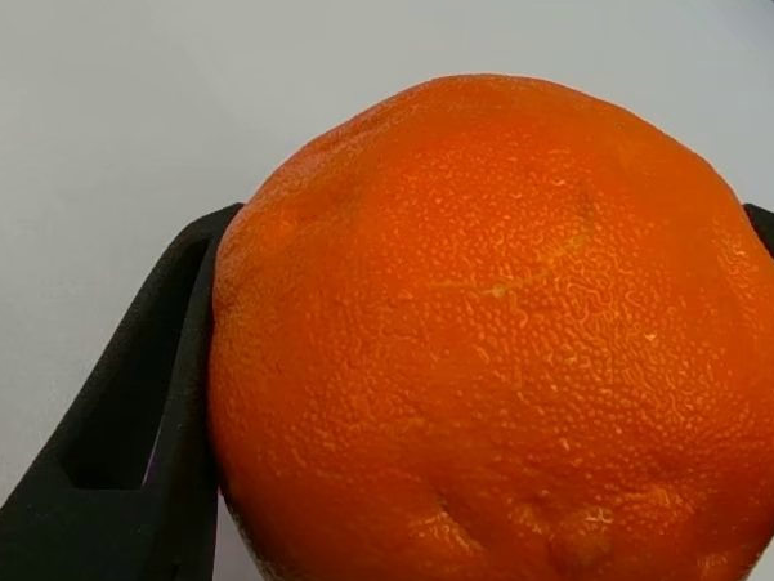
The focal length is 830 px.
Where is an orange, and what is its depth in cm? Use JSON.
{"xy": [514, 358], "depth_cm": 7.4}
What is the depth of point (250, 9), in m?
0.238
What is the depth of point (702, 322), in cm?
7.8
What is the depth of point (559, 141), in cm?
8.7
